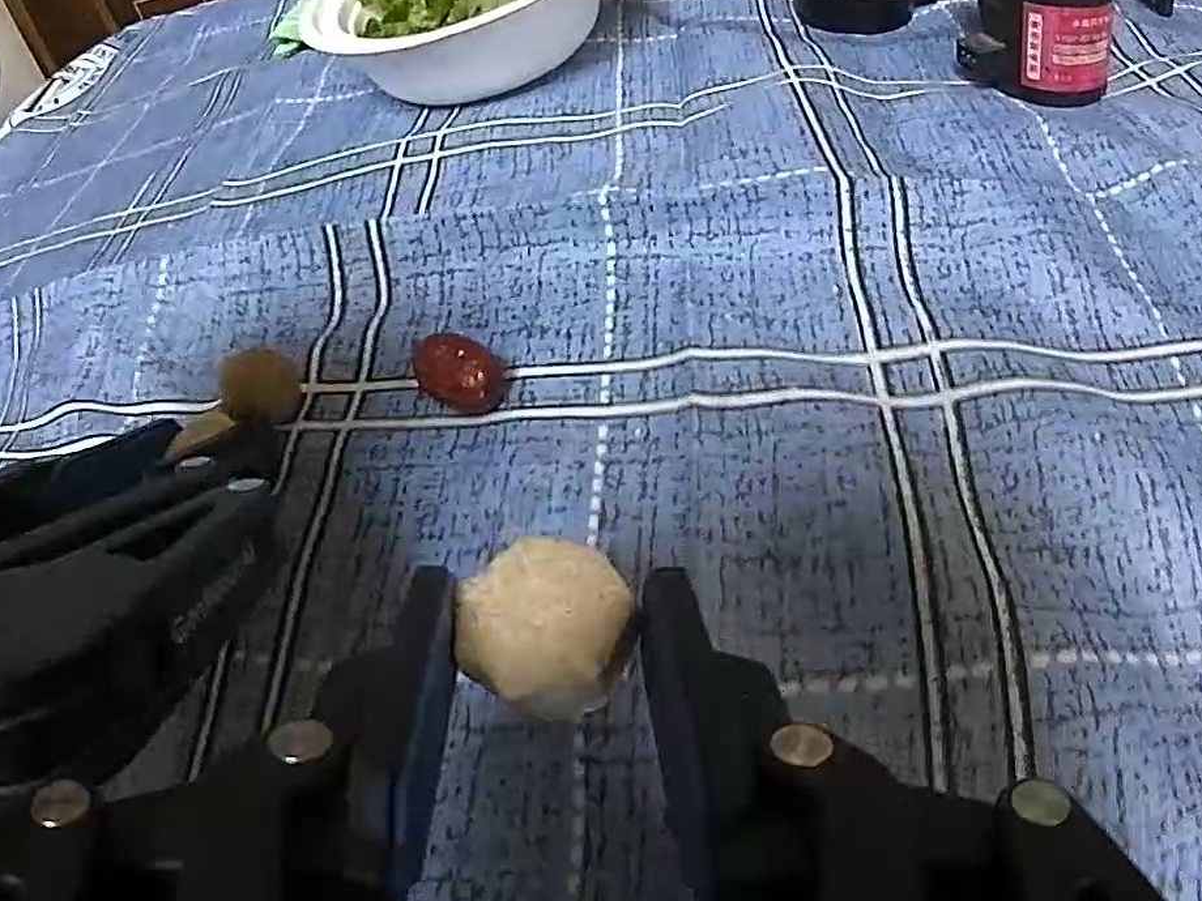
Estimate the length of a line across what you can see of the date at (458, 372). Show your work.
True size ≈ 2.7 cm
Endpoints: (413, 348), (504, 398)
Size in pixels = sqrt((504 - 413)^2 + (398 - 348)^2) = 104 px
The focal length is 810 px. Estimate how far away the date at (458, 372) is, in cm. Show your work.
Depth = focal length * true size / size in pixels = 810 * 2.7 / 104 = 21.0 cm
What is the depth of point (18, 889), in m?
0.049
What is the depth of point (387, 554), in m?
0.181
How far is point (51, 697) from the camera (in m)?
0.075
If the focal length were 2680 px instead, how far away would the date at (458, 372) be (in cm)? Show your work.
Depth = focal length * true size / size in pixels = 2680 * 2.7 / 104 = 69.6 cm
